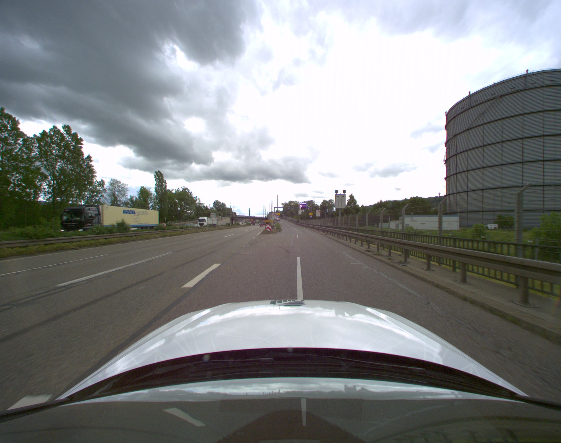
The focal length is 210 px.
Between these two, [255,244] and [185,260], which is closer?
[185,260]

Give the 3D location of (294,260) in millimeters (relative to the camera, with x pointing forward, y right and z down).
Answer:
(8274, 407, 1578)

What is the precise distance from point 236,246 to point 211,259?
16.0ft

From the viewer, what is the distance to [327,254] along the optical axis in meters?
9.68

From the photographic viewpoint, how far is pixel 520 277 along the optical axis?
12.2ft

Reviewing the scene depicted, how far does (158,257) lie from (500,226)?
39.3 feet

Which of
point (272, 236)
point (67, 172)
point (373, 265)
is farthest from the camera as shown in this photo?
point (67, 172)

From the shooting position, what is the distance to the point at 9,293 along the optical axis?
4.72 meters

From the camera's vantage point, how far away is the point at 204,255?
1020 centimetres

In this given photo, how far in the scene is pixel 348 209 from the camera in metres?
26.4

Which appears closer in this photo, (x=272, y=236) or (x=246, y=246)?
(x=246, y=246)

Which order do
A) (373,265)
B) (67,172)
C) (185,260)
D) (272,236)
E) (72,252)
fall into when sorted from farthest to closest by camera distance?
(67,172) → (272,236) → (72,252) → (185,260) → (373,265)

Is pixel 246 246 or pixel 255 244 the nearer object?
pixel 246 246

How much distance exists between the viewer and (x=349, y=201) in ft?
89.5

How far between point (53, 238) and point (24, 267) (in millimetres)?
5918

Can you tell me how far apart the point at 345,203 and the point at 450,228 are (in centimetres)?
1873

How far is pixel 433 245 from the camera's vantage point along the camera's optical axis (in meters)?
7.11

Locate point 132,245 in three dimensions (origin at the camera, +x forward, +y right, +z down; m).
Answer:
(15.95, -11.56, 1.88)

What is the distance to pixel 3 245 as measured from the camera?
33.1 feet

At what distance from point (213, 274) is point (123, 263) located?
4868mm

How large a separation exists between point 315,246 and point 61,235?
1614 cm

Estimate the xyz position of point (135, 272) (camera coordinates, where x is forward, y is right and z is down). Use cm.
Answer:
(668, -475, 163)

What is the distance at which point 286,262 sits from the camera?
7.97 metres
